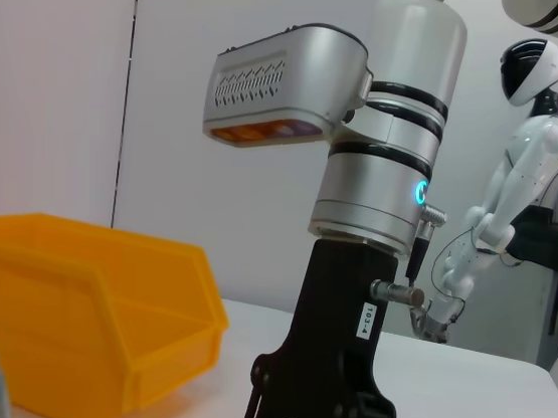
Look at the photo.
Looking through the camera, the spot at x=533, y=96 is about one hundred ninety-two centimetres away.
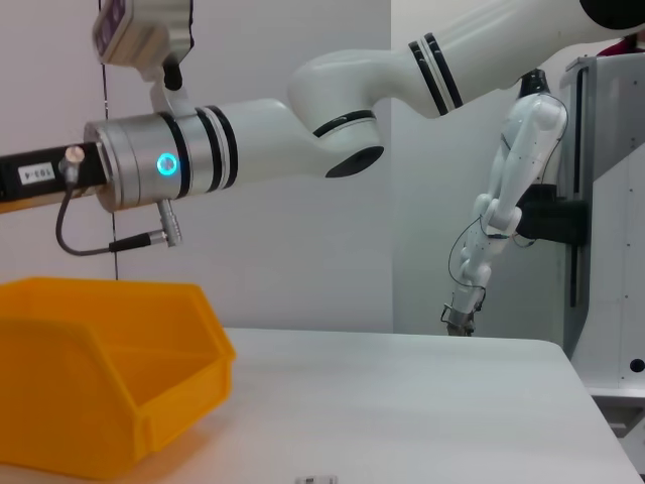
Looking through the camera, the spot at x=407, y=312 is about two hundred thirty-four centimetres away.
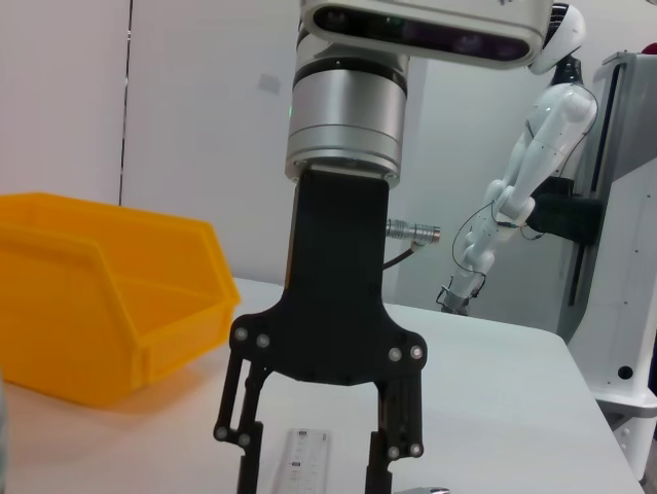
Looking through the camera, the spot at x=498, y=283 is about two hundred twenty-two centimetres away.
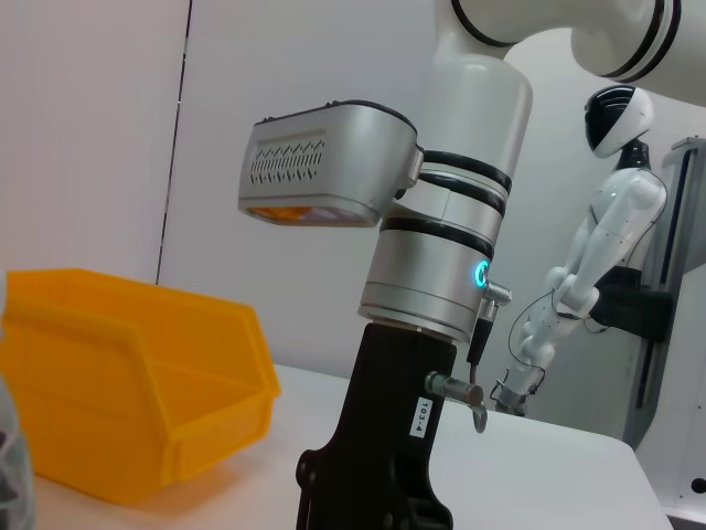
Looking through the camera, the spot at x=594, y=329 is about two hundred thirteen centimetres away.
